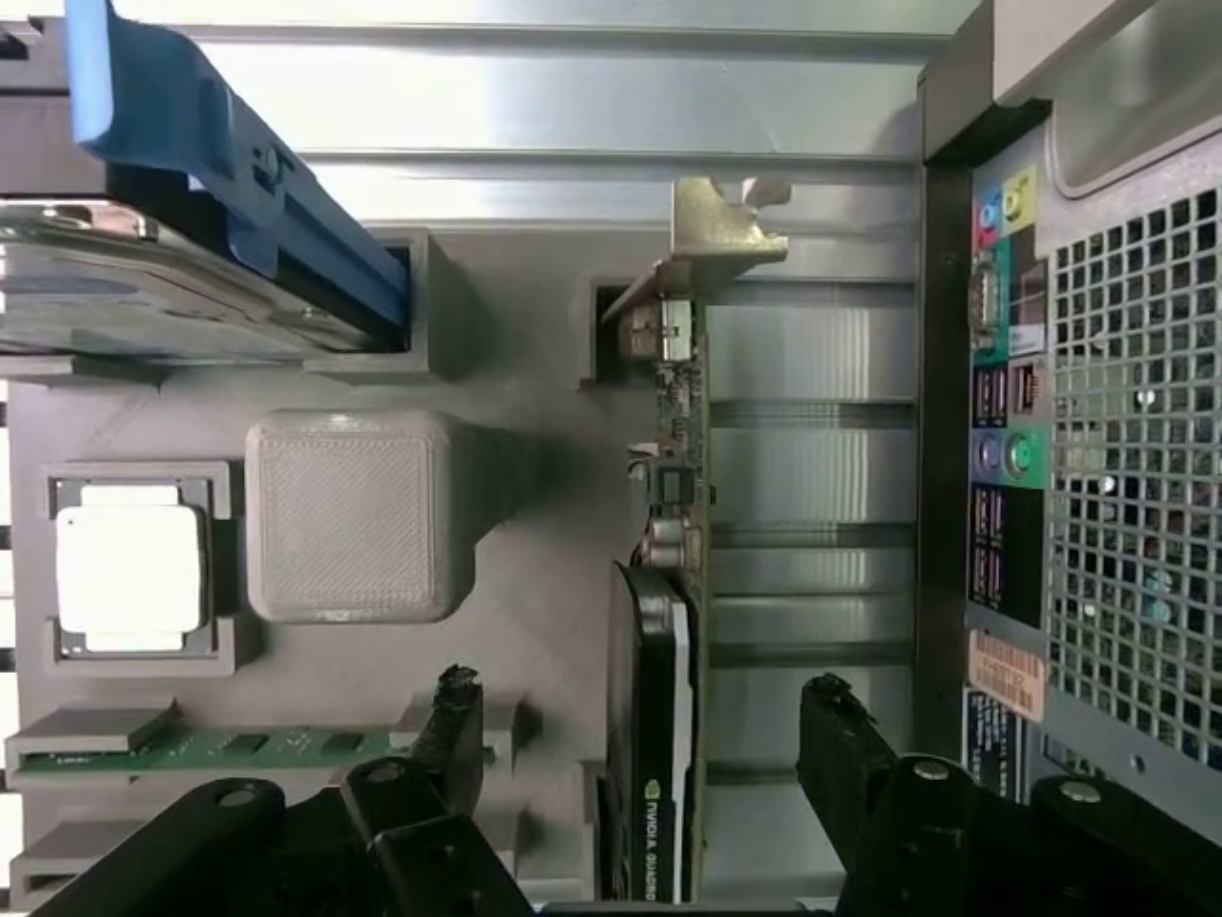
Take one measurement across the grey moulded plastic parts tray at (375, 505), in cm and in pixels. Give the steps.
Real size ≈ 2.8 cm
Edges: (383, 411), (383, 621)
Size in the image = 621 − 411 = 210 px
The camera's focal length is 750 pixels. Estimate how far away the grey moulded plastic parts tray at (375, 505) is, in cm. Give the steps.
Depth = focal length × real size / size in the image = 750 × 2.8 / 210 = 10.0 cm
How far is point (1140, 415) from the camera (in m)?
0.16
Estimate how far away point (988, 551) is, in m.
0.22
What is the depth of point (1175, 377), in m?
0.15
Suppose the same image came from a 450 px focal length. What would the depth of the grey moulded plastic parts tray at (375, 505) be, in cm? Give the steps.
Depth = focal length × real size / size in the image = 450 × 2.8 / 210 = 6.0 cm
